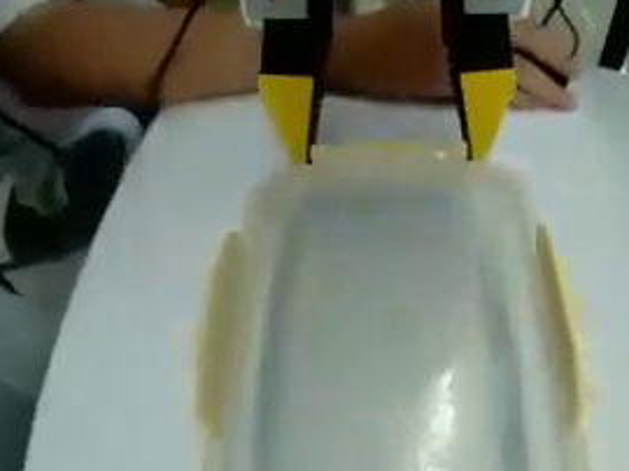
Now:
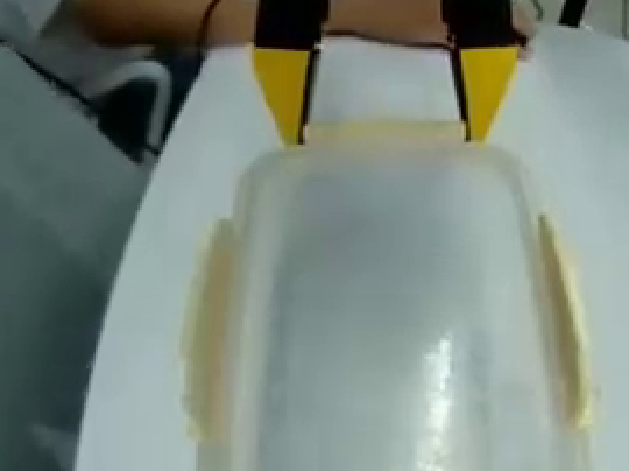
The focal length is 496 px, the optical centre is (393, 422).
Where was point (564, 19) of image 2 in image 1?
[606, 57]
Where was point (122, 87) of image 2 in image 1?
[85, 140]
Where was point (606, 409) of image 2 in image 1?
out of view
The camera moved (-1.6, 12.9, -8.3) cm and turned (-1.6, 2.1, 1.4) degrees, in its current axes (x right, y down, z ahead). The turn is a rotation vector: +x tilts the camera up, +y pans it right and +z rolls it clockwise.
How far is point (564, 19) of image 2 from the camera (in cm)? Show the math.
Match in image 1: (606, 57)
Lens distortion: too large to triangulate
Estimated depth: about 56.0 cm
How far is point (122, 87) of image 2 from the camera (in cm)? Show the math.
Match in image 1: (85, 140)
Lens distortion: too large to triangulate
Estimated depth: about 50.9 cm
